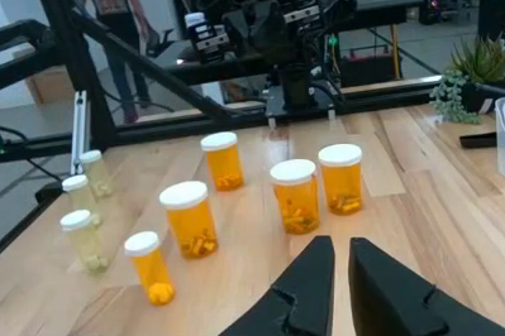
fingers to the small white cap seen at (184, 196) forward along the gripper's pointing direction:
26.0 centimetres
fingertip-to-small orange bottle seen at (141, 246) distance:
26.2 centimetres
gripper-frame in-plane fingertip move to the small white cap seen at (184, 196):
left by 12.8 centimetres / down by 9.2 centimetres
